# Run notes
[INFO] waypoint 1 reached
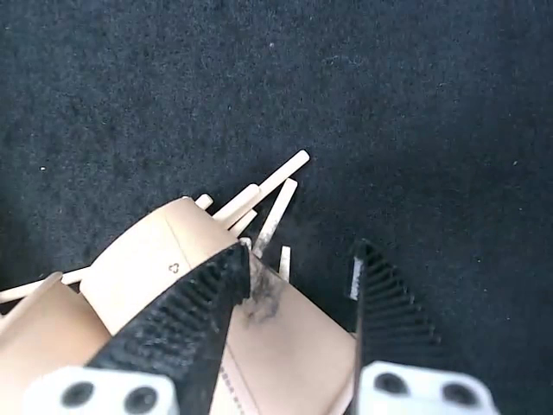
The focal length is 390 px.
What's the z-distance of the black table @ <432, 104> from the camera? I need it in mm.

175

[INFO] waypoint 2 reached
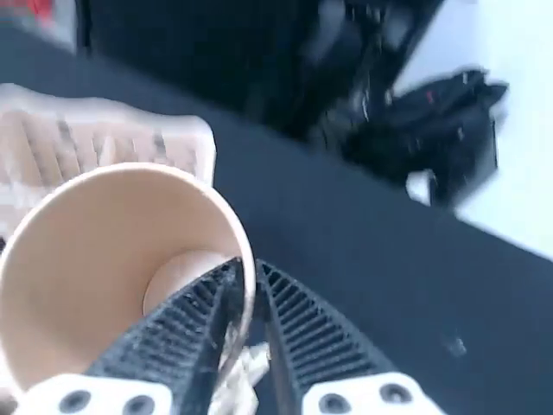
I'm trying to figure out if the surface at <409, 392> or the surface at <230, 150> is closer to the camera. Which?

surface at <409, 392>

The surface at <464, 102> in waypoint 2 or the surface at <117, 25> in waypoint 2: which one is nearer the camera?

surface at <117, 25> in waypoint 2

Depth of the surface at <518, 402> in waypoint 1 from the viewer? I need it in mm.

186

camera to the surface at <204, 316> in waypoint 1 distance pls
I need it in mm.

100

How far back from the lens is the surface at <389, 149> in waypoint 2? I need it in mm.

1276

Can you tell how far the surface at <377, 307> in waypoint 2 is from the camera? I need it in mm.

400

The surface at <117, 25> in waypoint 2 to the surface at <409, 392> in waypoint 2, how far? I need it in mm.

816

